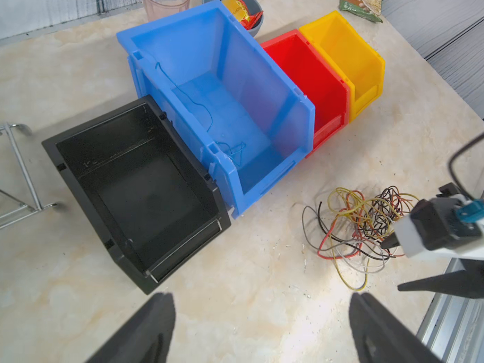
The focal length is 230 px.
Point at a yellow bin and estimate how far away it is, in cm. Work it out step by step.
Location: (357, 62)
Endpoints: (325, 16), (372, 101)
Size in the image = √((372 − 325)² + (101 − 16)²) = 97 px
Real size ≈ 17.9 cm
Distance from the camera = focal length × real size / size in the image = 230 × 17.9 / 97 = 42.4 cm
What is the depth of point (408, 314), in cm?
36.2
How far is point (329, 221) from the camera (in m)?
0.379
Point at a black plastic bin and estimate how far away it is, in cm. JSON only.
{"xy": [144, 190], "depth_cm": 31.2}
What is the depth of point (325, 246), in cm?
36.1
